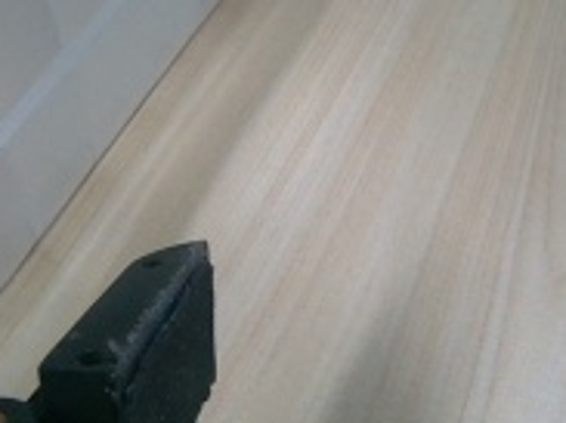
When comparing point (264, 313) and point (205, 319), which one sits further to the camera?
point (264, 313)

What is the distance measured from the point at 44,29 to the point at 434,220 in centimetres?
12.1

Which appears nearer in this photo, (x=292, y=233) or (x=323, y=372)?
(x=323, y=372)

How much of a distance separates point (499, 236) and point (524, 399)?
0.047 meters

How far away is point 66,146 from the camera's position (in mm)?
157

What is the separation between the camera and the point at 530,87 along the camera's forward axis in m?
0.214

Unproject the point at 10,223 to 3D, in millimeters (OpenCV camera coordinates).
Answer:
(-57, 3, 149)

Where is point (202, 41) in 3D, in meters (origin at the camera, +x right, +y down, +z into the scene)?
(-0.024, -0.052, 0.215)

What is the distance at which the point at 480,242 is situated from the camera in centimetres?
18.2

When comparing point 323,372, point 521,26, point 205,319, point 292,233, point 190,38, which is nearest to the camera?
point 205,319

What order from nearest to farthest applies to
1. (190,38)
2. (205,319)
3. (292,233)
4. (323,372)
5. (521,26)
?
(205,319) → (323,372) → (292,233) → (190,38) → (521,26)

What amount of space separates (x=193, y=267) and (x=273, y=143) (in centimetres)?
10.9

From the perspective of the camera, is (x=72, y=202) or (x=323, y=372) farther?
(x=72, y=202)

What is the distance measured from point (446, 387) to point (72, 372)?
11.3 cm

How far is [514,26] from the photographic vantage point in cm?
22.9

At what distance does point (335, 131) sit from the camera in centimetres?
19.9

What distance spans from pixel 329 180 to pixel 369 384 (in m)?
0.060

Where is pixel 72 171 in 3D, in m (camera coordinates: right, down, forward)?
(-0.050, -0.009, 0.169)

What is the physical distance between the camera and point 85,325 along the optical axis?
2.99 inches

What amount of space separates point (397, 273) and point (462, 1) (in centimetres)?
11.2

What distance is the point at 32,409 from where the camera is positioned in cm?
6.9

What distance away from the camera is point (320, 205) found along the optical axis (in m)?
0.185

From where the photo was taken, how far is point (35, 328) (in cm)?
16.3
